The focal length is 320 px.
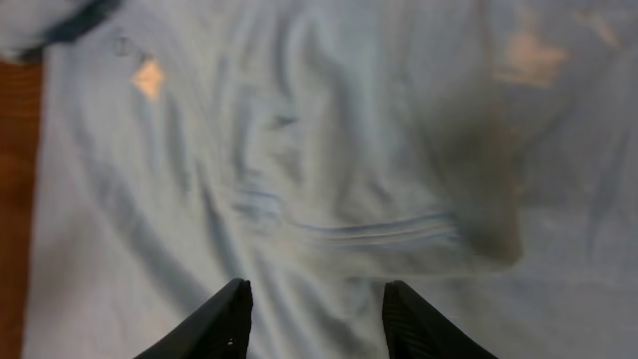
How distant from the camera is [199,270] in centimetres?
21.4

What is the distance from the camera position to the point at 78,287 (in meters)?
0.277

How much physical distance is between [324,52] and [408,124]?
0.059 metres

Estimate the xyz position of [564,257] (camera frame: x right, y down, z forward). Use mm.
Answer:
(100, 32, 129)

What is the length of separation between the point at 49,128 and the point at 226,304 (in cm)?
31.2

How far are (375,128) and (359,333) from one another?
0.348ft

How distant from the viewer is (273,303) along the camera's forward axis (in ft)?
0.622

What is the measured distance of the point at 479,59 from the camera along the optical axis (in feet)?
0.455

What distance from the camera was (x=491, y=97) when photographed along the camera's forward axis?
13.8 cm

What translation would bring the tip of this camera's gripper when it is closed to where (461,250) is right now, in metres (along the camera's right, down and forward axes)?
(0.066, -0.002, 0.050)

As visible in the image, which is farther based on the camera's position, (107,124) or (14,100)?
(14,100)

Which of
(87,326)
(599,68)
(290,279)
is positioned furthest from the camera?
(87,326)

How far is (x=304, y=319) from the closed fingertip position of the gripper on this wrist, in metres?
0.097

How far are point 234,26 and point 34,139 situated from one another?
24.3cm

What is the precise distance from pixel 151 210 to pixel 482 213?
21.3 cm

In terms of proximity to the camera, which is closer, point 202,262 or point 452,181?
point 452,181

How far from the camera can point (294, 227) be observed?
18.2 cm

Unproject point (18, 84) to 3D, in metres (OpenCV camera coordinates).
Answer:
(-0.284, -0.089, 0.306)

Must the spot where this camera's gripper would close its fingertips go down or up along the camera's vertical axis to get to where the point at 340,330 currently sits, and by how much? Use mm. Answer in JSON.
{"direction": "down", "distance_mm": 47}

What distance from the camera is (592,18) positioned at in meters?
0.122

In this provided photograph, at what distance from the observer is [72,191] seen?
10.82 inches

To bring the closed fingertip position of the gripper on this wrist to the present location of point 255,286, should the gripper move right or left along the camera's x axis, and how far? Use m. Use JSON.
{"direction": "left", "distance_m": 0.036}

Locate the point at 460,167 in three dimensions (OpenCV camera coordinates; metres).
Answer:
(0.064, -0.005, 0.144)

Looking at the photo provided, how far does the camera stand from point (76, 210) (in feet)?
0.898

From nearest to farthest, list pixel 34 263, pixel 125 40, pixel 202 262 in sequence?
pixel 202 262 < pixel 125 40 < pixel 34 263

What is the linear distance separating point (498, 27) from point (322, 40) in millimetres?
82
